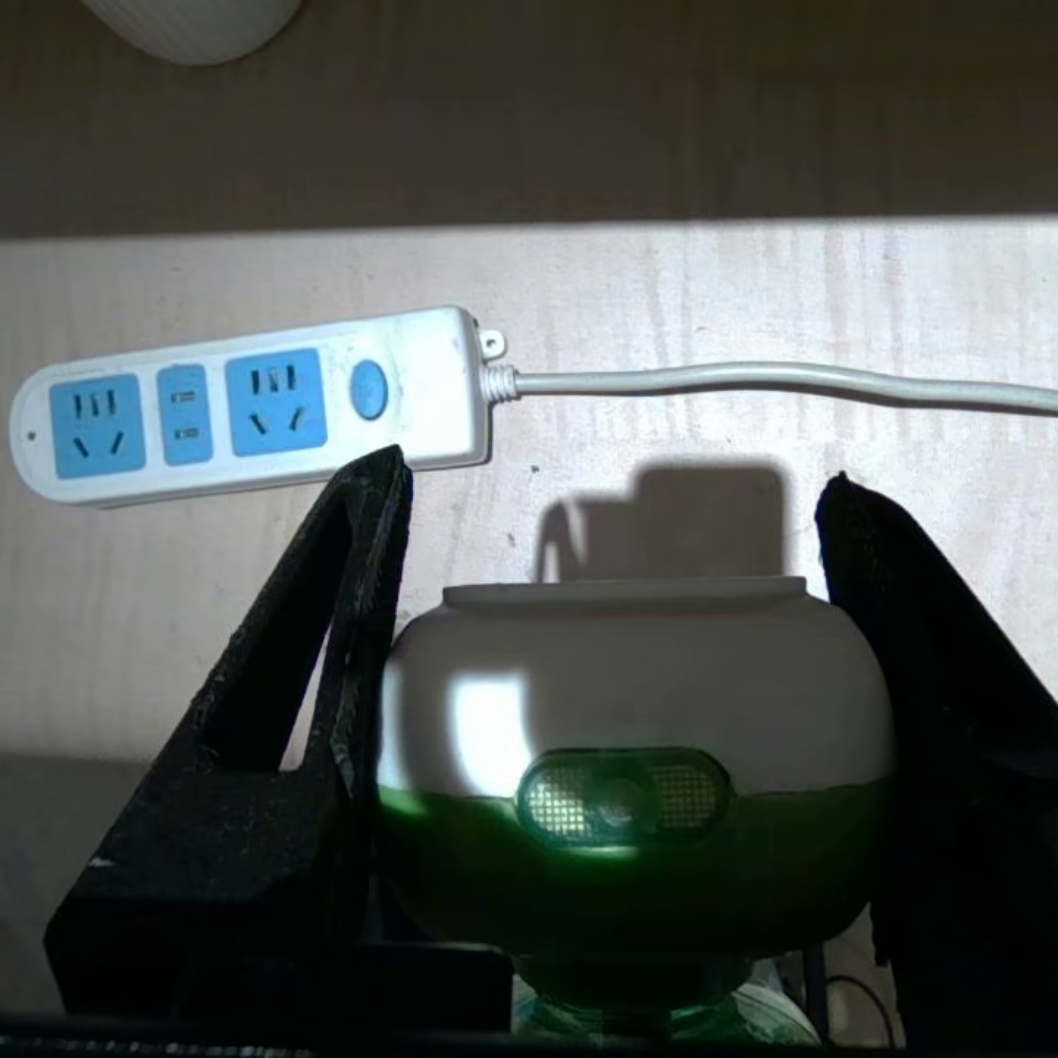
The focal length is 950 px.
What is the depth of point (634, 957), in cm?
7.7
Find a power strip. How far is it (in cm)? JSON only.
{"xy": [243, 413], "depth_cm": 33.1}
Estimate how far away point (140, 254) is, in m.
0.362
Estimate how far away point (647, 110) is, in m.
0.339
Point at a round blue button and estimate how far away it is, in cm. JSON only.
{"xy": [366, 376], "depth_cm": 32.5}
